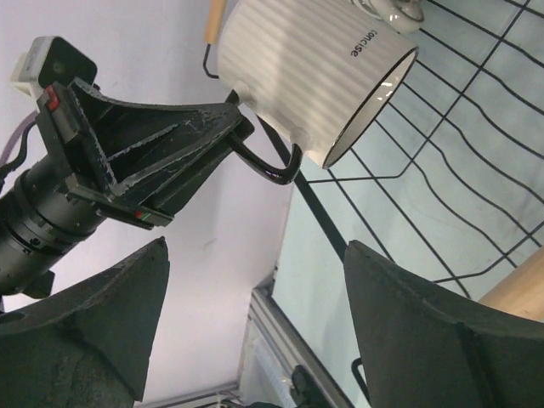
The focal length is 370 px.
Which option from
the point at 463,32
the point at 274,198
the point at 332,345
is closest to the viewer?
the point at 463,32

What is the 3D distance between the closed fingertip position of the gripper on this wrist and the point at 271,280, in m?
0.697

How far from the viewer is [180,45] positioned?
1.787 feet

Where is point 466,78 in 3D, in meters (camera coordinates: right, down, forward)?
(0.194, -0.125, 0.370)

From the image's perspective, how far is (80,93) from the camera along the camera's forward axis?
0.230 metres

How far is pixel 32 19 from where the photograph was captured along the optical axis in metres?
0.451

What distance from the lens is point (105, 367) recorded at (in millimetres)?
86

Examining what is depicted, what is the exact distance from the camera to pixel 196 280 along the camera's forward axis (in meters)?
0.739

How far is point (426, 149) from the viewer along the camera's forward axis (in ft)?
1.353

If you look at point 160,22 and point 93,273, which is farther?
point 93,273

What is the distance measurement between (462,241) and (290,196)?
35.8 cm

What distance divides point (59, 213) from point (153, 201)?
60 millimetres

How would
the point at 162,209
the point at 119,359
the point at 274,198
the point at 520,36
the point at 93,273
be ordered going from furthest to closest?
1. the point at 274,198
2. the point at 93,273
3. the point at 520,36
4. the point at 162,209
5. the point at 119,359

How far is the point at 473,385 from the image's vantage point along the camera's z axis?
0.204 ft

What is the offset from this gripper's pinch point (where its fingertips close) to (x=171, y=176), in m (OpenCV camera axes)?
(-0.052, -0.033, 0.062)

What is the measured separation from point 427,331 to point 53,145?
0.711 ft

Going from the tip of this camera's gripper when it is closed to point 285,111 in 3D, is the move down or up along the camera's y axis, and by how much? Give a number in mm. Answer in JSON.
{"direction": "up", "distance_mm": 69}

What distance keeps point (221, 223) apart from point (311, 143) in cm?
52.5

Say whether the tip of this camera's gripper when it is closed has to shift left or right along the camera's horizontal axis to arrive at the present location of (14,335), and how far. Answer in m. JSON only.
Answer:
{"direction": "left", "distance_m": 0.033}

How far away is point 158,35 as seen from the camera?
1.725ft

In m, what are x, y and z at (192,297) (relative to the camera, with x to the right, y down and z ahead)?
(-0.165, 0.192, 0.752)

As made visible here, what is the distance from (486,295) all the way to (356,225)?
14.25 inches

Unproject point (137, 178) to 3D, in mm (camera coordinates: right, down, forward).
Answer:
(-74, -14, 198)

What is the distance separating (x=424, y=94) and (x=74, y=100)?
355 mm

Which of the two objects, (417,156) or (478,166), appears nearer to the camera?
(478,166)

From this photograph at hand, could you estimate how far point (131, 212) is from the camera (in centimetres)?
21.8
